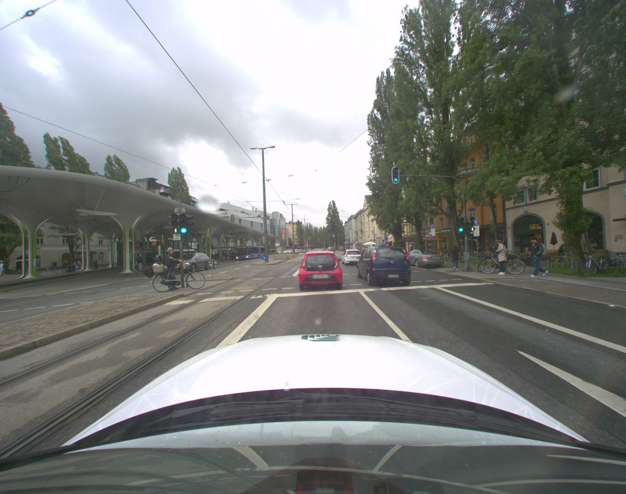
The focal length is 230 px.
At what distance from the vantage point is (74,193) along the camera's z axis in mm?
19017

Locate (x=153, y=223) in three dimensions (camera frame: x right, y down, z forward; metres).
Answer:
(-22.68, -2.95, 32.50)

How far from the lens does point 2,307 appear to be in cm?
804

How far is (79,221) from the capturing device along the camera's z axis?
3115cm

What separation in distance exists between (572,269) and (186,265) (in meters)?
17.3

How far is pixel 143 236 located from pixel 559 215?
41.7 meters

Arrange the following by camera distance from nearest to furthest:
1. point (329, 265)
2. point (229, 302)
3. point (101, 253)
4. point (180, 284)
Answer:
point (229, 302), point (329, 265), point (180, 284), point (101, 253)

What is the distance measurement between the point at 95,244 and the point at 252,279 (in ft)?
203

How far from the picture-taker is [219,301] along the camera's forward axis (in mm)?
7076

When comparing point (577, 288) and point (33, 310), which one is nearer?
point (33, 310)

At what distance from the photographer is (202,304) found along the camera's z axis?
6737 mm

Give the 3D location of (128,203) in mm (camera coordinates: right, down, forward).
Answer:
(-16718, -3654, 20759)

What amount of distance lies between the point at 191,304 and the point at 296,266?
14.6 m

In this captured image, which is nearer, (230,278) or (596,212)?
(230,278)

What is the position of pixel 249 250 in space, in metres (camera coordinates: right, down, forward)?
(-13.99, 0.94, 47.94)

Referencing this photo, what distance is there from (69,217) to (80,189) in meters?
14.9

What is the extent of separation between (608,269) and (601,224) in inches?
382

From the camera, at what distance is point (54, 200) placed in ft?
66.8

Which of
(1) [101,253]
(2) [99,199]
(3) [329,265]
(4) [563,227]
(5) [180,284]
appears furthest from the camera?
(1) [101,253]

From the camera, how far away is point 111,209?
2109cm

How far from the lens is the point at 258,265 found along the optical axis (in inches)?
973

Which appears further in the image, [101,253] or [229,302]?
[101,253]

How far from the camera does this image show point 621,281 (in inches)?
341
